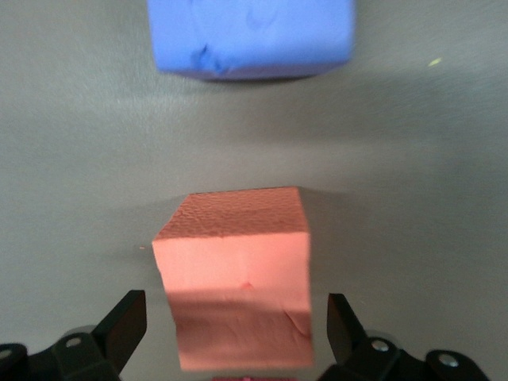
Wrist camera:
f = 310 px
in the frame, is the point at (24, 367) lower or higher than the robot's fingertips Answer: Lower.
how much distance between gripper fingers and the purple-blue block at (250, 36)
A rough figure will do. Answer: ~13 centimetres.
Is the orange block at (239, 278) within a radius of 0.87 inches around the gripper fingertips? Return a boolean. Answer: False
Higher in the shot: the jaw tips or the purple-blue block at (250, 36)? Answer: The purple-blue block at (250, 36).
